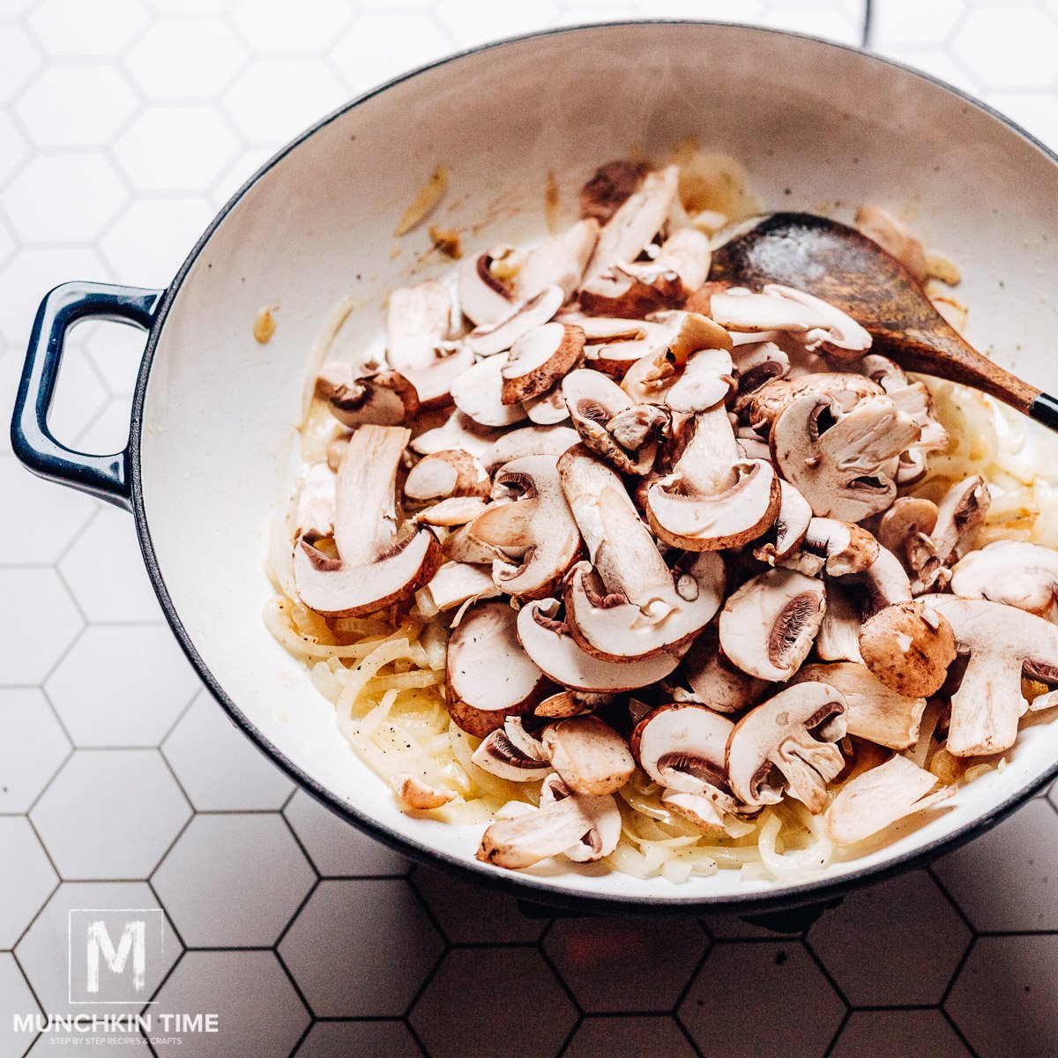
1. the sliced mushroom at 629,573, width
approx. 4.4 cm
2. Looking at this picture, how long is the sliced mushroom at 629,573?
approx. 6.2 cm
3. Quick one: depth of the blue skillet handle at 47,376?
approx. 43.7 cm
